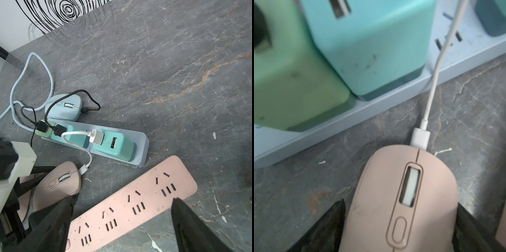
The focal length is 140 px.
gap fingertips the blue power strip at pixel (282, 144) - 7.9 cm.
